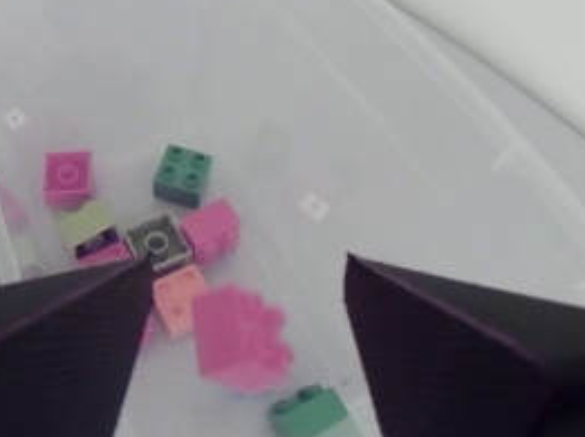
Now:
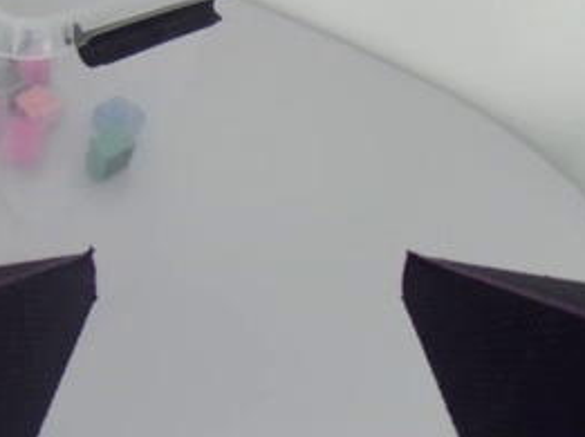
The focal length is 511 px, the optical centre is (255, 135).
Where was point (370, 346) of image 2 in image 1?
out of view
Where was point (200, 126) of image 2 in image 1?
hidden
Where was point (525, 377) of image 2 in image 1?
on the gripper
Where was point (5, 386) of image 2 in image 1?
on the gripper
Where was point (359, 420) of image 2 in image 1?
out of view
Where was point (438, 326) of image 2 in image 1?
on the gripper
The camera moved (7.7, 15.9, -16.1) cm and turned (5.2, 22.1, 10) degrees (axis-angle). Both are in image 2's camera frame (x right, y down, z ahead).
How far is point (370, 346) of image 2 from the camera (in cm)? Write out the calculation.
Same point in image 1: out of view, so can't triangulate
Depth by eye: about 34.3 cm
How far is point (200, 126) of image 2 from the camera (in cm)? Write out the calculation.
Same point in image 1: hidden, so can't triangulate
Depth by eye: about 47.1 cm
